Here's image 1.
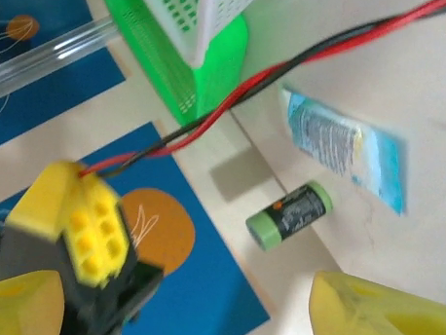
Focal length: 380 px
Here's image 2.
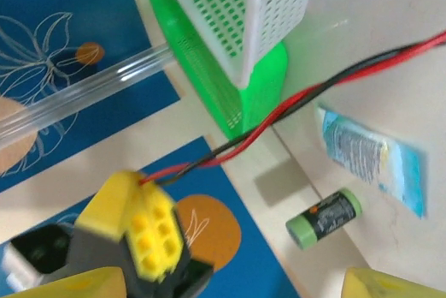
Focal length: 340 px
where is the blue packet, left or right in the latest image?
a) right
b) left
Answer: a) right
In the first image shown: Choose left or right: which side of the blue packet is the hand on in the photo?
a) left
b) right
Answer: a) left
